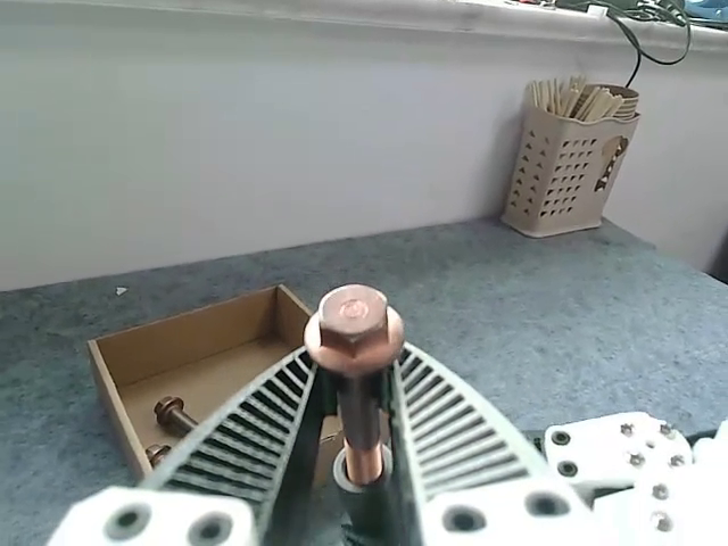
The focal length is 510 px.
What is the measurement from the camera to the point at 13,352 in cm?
39.6

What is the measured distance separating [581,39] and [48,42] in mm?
516

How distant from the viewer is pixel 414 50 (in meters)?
0.513

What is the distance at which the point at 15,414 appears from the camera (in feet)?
1.144

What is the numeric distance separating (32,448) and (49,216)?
0.664 feet

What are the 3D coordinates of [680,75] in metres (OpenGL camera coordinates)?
(0.420, 0.260, -0.681)

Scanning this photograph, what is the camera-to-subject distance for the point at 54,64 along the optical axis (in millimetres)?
382

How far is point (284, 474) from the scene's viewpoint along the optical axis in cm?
9.1

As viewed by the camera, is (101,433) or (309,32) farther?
(309,32)

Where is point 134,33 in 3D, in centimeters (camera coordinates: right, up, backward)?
(-17.6, 18.3, -39.6)

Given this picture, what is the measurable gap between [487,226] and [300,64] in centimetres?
33.4

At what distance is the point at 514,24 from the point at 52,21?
1.316 feet

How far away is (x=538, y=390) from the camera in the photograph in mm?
429

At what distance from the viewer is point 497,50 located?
55.9cm

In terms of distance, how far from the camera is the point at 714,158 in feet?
2.736

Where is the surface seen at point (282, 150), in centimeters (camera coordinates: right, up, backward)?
(-8.0, 12.0, -50.8)

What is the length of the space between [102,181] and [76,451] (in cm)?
22.7

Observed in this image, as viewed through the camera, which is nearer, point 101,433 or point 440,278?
point 101,433

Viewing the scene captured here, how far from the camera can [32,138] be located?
1.319 ft

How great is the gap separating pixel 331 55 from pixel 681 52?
18.29 inches

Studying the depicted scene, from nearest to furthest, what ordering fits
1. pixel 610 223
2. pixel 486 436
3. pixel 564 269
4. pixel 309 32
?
pixel 486 436 → pixel 309 32 → pixel 564 269 → pixel 610 223

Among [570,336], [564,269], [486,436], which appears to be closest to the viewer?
[486,436]

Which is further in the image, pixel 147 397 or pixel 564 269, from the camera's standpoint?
pixel 564 269
